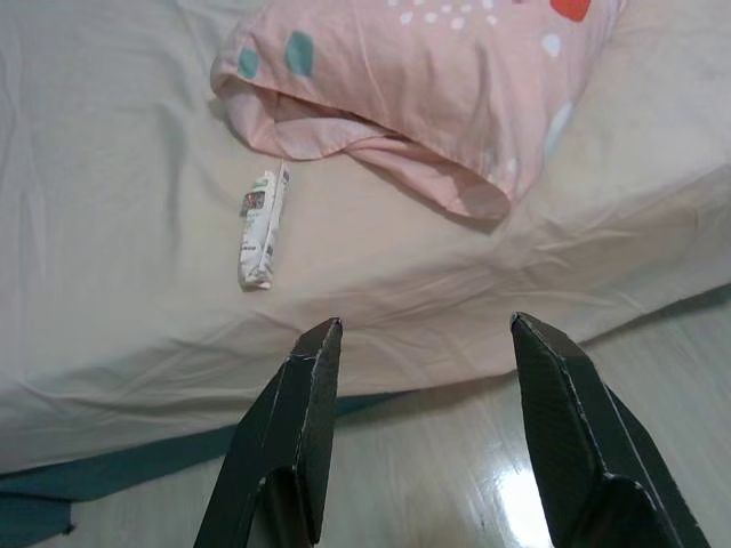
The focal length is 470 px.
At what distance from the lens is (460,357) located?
0.56 m

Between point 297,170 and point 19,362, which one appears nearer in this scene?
point 19,362

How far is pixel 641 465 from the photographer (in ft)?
0.23

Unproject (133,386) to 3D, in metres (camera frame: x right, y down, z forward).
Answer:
(-0.220, 0.104, 0.438)

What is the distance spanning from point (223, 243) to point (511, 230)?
0.28 metres

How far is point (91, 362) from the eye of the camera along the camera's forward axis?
0.42 metres

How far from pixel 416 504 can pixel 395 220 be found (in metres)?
0.44

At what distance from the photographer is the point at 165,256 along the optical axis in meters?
0.47

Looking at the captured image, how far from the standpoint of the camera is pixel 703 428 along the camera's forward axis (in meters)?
0.70

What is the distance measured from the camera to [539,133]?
42.8 cm

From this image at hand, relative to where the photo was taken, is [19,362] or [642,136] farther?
[642,136]

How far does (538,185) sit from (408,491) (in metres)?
0.47

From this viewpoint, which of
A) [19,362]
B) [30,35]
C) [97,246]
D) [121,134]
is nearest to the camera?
[19,362]

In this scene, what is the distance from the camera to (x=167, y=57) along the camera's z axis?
0.66 meters

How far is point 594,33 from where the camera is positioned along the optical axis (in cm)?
48.4

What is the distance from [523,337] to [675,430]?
2.486ft

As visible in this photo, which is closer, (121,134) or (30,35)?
(121,134)

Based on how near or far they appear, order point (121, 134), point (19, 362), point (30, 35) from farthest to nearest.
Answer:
point (30, 35)
point (121, 134)
point (19, 362)

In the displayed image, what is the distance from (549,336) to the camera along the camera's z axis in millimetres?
97

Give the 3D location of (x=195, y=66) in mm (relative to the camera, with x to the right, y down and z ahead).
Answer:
(-237, -285, 640)

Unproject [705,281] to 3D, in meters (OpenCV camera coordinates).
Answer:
(0.454, 0.009, 0.631)

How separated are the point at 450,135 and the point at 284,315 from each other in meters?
0.23

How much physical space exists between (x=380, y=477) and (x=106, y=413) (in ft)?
1.32
